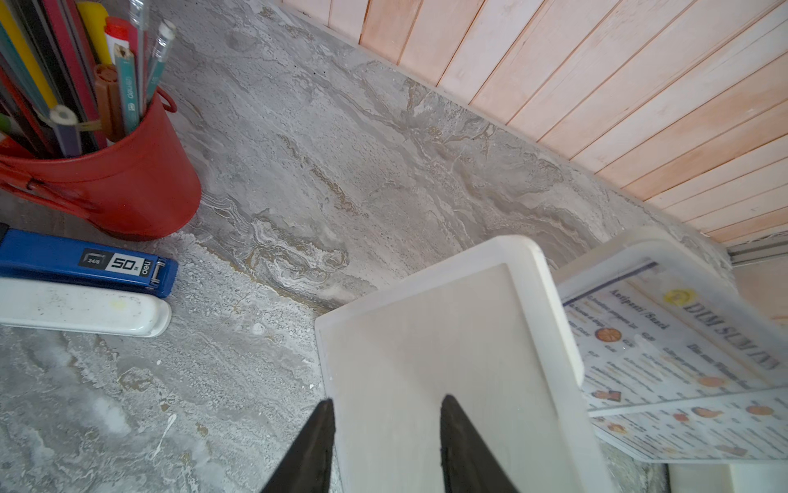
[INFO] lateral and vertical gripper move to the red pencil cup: Left by 6.8 inches, up by 1.6 inches.
